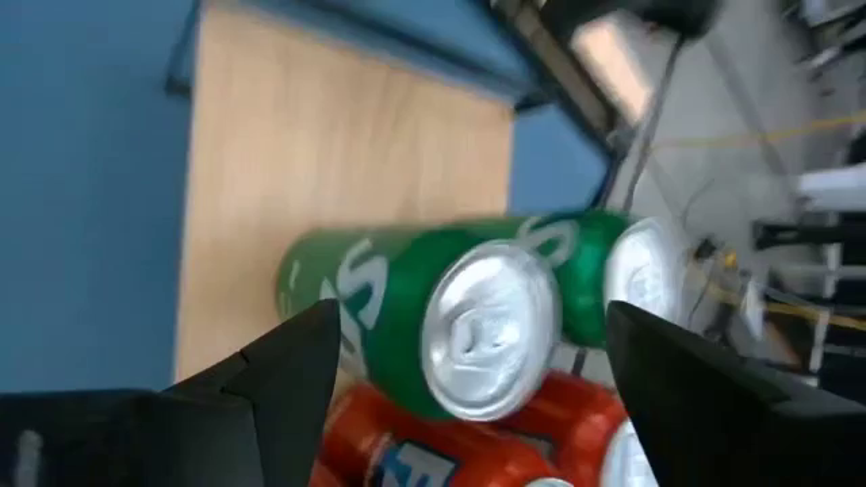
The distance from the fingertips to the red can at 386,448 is 106 mm.
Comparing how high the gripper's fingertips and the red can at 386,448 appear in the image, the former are higher.
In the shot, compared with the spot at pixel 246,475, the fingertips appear higher.
